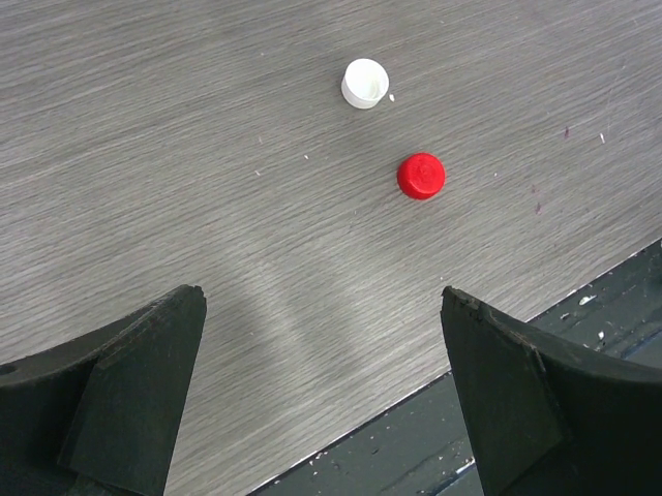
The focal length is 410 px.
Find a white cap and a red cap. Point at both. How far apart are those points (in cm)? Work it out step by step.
White cap: at (366, 78), depth ≈ 27.8 cm
Red cap: at (421, 175), depth ≈ 27.7 cm
Gap in the image plane ≈ 7.7 cm
Depth gap = 27.8 - 27.7 = 0.1 cm
Total distance = √(gap in the image plane² + depth gap²) = √(7.7² + 0.1²) = 7.7 cm
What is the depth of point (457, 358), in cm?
12.7
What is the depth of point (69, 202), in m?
0.235
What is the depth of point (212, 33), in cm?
27.0
